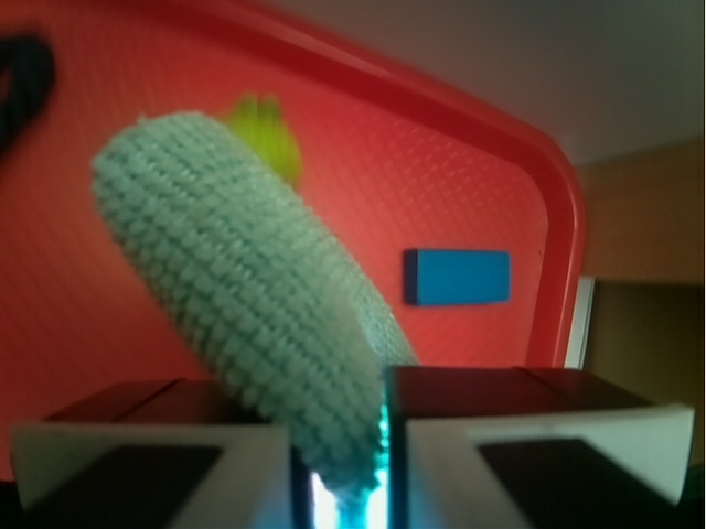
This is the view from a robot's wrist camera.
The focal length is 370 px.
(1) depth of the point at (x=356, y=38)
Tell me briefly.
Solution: Approximately 7.7in.
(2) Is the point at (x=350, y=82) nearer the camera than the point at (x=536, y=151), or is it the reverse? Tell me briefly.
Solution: Should be the point at (x=350, y=82).
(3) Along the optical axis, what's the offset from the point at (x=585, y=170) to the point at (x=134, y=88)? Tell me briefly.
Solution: Roughly -3.6in.
